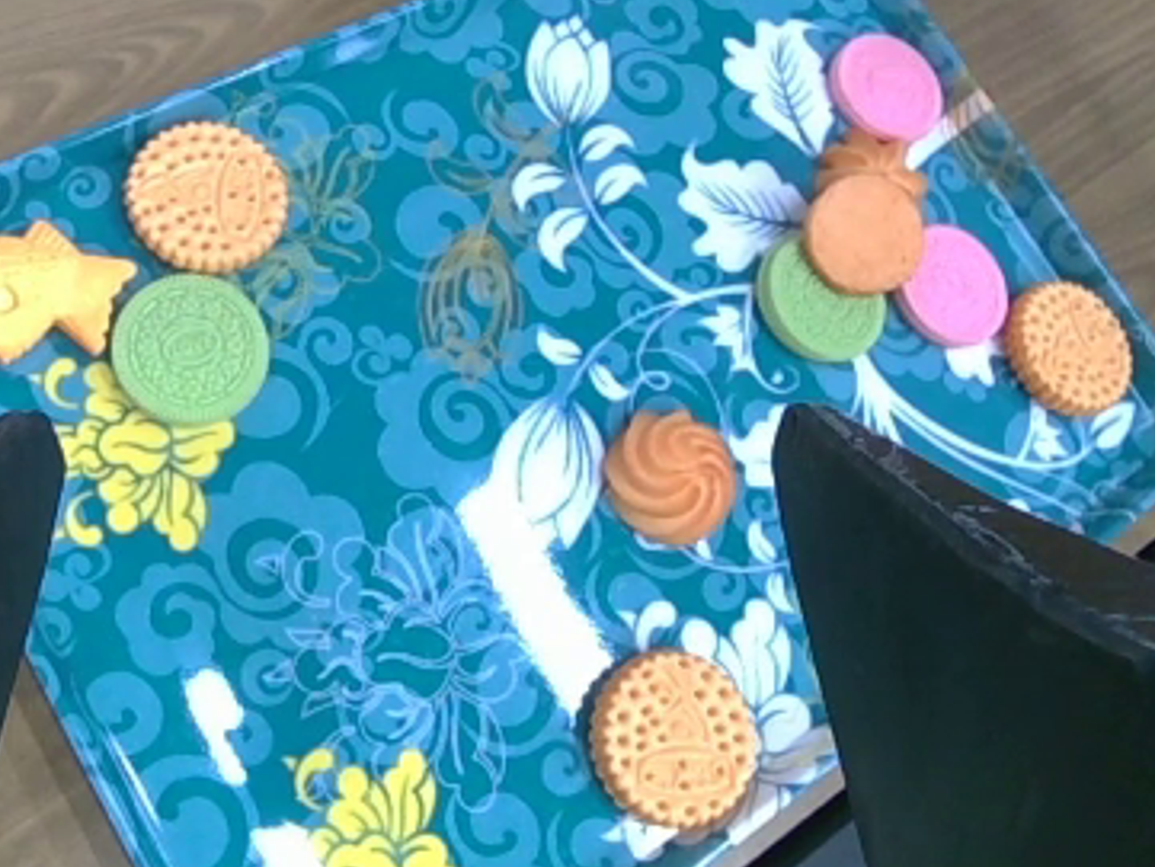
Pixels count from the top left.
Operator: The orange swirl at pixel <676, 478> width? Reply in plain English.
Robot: Looks like 40 mm.
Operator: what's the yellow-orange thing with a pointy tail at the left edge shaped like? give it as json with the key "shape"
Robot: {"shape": "fish"}
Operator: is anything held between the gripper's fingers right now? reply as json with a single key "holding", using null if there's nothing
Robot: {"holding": null}
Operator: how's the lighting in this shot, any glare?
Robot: bright, with white glare spots
